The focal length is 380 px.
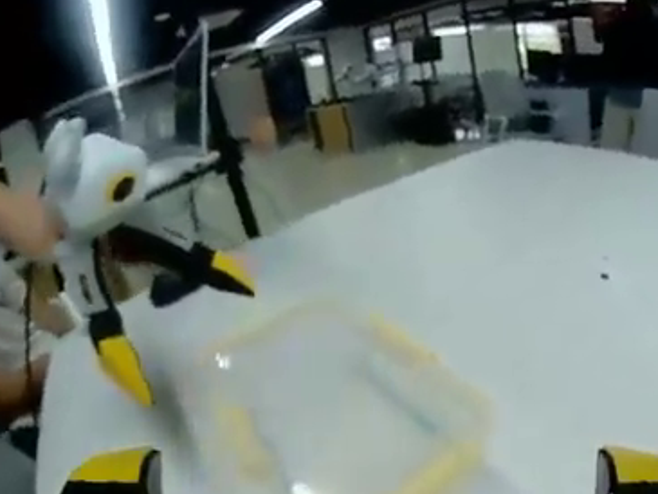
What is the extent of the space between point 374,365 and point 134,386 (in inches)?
7.46

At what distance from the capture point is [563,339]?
0.27 m

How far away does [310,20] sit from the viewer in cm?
459.0

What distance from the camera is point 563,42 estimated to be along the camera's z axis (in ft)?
11.52

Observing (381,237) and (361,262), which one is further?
(381,237)

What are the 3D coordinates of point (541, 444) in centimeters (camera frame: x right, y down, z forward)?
(13.2, 12.4, 19.0)

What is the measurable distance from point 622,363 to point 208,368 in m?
0.37

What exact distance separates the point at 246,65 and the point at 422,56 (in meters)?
2.38

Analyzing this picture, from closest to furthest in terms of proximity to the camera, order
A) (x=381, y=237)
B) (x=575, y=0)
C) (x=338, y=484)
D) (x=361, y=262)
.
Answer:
(x=338, y=484) < (x=361, y=262) < (x=381, y=237) < (x=575, y=0)

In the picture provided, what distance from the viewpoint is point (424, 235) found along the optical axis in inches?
20.27

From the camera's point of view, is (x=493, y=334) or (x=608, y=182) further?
(x=608, y=182)

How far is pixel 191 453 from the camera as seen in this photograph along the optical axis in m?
0.26

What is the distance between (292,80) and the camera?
4946mm

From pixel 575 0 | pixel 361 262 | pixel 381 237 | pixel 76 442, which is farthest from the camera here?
pixel 575 0

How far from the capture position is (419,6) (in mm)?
4160

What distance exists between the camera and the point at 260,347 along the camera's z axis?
36.7cm

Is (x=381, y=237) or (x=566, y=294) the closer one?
(x=566, y=294)

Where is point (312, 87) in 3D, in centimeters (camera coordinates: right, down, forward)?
(-26.5, -220.3, 496.8)

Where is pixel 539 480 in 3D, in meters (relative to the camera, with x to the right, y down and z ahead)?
(0.120, 0.136, 0.168)

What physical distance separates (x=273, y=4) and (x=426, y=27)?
6.677 feet

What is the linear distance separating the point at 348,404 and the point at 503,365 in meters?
0.12

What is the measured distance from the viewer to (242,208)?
0.88 meters

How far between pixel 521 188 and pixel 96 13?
4.32m
